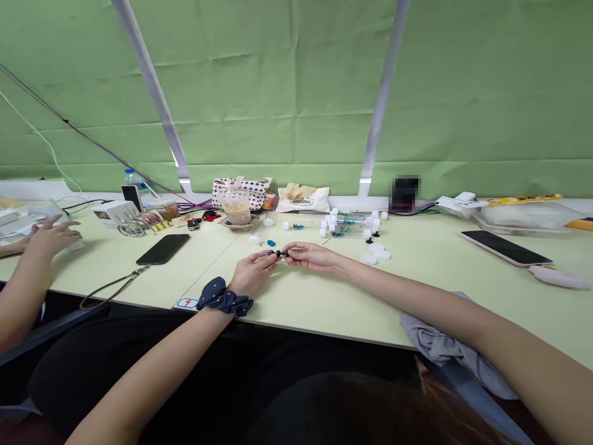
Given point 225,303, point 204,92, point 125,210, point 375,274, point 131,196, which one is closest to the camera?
point 225,303

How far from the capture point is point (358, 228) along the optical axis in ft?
2.012

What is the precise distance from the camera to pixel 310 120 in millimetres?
638

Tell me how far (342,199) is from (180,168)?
71.8 cm

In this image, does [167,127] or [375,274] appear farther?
[167,127]

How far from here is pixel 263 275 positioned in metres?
0.404

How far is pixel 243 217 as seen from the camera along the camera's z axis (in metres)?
0.598

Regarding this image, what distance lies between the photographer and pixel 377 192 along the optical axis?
74.3cm

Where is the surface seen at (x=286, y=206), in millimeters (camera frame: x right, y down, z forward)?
(-39, -81, 754)

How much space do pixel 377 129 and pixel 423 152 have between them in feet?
0.585

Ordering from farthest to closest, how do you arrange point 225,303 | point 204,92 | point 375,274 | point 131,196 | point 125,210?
point 131,196 → point 125,210 → point 204,92 → point 375,274 → point 225,303

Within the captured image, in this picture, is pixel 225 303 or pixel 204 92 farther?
pixel 204 92

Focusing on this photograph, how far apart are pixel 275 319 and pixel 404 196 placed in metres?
0.668

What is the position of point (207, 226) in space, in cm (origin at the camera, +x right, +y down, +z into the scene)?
(-32.1, 1.9, 68.3)

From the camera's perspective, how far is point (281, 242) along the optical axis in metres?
0.566

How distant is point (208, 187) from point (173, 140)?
288 millimetres

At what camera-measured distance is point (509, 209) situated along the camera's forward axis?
23.61 inches

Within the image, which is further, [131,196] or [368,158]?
[131,196]

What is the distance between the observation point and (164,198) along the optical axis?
0.710 metres

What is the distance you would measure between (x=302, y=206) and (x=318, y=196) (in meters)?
0.079

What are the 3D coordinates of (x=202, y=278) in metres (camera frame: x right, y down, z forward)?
(-0.216, 0.170, 0.431)

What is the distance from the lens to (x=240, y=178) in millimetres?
707

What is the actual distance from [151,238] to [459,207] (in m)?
0.984
